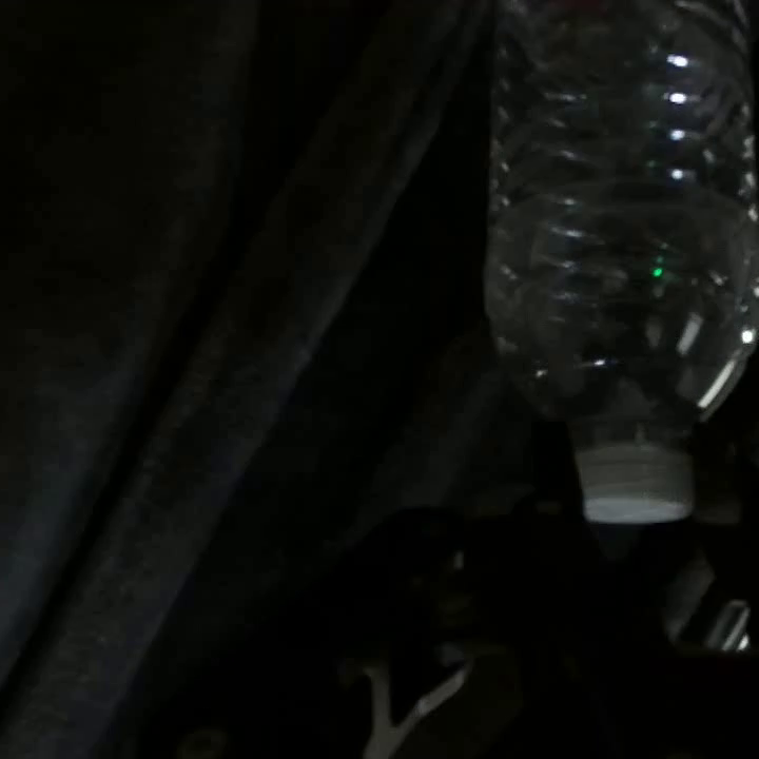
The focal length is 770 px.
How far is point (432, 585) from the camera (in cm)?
11.1
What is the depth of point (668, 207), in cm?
15.0
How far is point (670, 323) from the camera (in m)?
0.15
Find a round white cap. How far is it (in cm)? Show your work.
Position in the image: (638, 486)
Edge pixels: (630, 441), (640, 524)
Apparent size = sqrt((640 - 630)**2 + (524 - 441)**2) = 84 px
Real size ~ 1.7 cm
Distance = focal length * real size / apparent size = 770 * 1.7 / 84 = 15.6 cm
